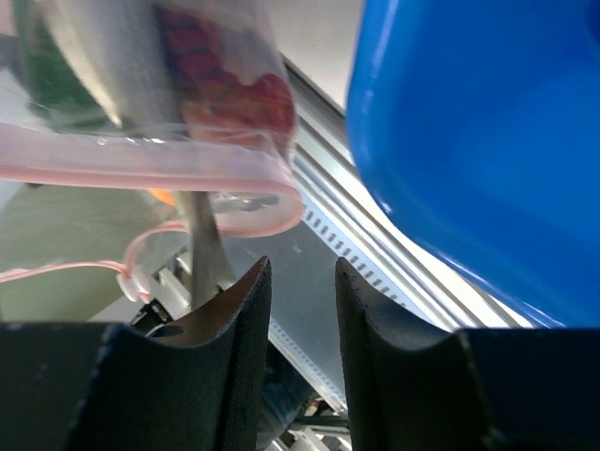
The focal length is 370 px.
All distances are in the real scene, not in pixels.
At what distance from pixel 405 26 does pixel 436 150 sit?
0.168 ft

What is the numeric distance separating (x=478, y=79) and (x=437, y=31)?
0.037 meters

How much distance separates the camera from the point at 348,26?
0.824 ft

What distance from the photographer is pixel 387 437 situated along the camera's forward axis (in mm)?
63

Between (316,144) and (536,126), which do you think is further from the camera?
(316,144)

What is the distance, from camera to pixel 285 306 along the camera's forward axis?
0.619 m

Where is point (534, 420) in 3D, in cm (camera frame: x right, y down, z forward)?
(1.9, 1.6, 2.8)

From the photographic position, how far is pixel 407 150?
133 millimetres

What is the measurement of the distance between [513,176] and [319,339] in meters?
0.506

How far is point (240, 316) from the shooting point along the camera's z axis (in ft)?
0.285

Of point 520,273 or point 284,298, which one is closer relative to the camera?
point 520,273

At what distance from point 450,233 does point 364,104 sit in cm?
5.7

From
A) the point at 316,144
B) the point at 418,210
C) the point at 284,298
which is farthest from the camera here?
the point at 284,298

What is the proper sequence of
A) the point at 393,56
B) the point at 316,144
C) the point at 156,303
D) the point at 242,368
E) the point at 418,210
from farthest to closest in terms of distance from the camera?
the point at 156,303 → the point at 316,144 → the point at 418,210 → the point at 393,56 → the point at 242,368

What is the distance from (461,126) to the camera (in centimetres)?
14.3

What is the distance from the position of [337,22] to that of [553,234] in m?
0.205

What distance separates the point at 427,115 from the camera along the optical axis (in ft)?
0.427

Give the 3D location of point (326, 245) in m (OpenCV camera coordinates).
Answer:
(0.031, 0.021, 0.425)

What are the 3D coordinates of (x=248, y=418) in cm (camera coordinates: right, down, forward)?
(-1.2, 4.4, 8.3)

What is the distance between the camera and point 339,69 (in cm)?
27.9

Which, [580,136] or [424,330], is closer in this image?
[424,330]

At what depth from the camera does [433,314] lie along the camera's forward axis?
0.362 m
